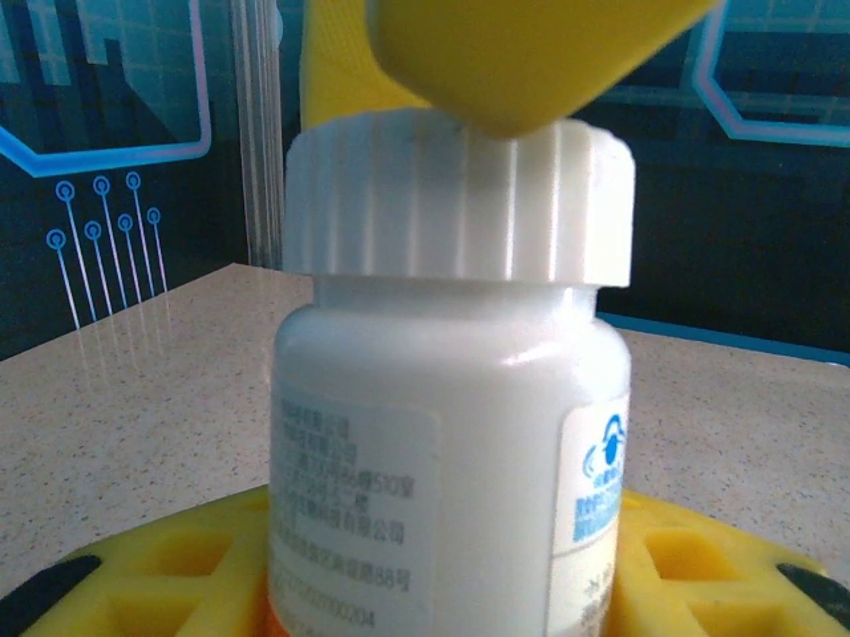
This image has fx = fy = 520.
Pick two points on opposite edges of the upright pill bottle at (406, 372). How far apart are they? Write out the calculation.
Physical span ≈ 3.9 cm
Edges: (273, 370), (630, 377)
Span in pixels = √((630 - 273)² + (377 - 370)²) = 357 px
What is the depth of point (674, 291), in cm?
58.7
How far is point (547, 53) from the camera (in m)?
0.033
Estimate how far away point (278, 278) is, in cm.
64.3
